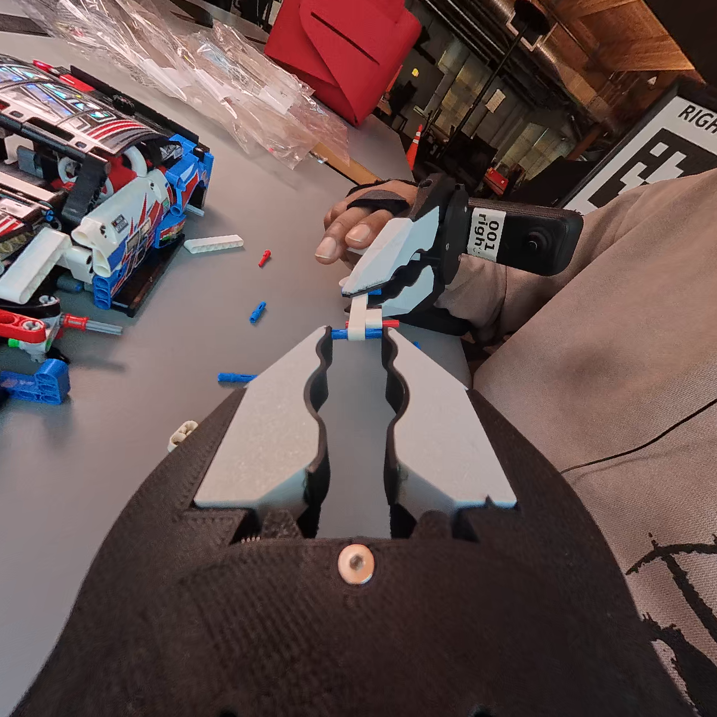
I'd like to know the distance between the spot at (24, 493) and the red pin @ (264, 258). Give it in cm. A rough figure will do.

Somewhere around 23 cm.

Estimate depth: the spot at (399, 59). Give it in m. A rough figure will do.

It's roughly 0.79 m from the lens.

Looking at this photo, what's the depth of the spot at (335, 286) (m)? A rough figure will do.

Looks like 0.33 m.

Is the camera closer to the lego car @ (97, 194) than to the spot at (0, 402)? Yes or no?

no

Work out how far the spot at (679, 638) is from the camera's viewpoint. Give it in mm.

Estimated at 149 mm.

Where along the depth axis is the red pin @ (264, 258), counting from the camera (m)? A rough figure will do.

It's roughly 0.28 m from the lens.

